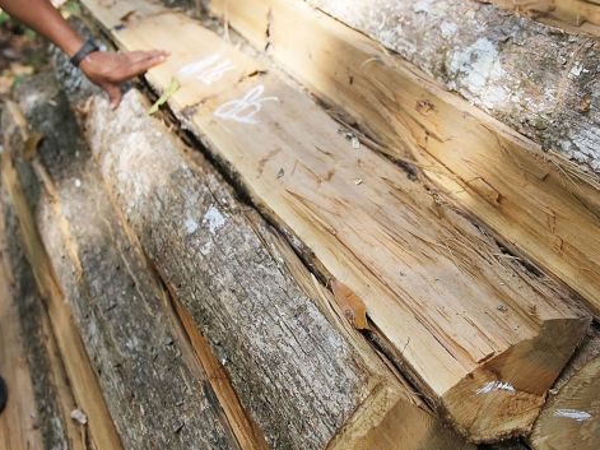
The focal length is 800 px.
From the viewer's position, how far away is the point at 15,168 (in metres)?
3.68

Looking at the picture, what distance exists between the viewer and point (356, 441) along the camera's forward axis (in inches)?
61.4

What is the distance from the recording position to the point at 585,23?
2.19 meters

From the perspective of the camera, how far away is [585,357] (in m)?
1.63

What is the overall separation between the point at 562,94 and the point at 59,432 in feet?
6.71

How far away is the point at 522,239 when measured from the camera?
1885mm

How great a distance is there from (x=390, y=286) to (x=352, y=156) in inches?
22.9

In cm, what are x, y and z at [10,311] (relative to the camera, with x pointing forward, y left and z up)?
(363, 124, -37)

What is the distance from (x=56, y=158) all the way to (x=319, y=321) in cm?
195

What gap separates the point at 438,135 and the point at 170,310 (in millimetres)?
901

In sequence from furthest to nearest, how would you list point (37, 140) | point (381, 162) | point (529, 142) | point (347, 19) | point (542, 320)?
point (37, 140) → point (347, 19) → point (381, 162) → point (529, 142) → point (542, 320)

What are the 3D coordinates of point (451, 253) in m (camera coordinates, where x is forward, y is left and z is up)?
(1.84, -0.35, -0.06)

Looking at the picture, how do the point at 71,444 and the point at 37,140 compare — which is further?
the point at 37,140

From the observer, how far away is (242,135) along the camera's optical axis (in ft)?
7.89

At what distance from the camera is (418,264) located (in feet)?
5.92

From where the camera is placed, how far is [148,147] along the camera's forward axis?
8.65ft

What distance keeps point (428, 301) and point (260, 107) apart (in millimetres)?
1059

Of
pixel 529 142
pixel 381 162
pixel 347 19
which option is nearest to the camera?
pixel 529 142

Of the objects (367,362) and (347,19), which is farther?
(347,19)

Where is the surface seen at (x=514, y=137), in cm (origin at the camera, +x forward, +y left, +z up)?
(188, -52, 21)

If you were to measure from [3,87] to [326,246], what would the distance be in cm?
495

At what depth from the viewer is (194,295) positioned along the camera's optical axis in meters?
2.11

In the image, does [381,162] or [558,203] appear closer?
[558,203]
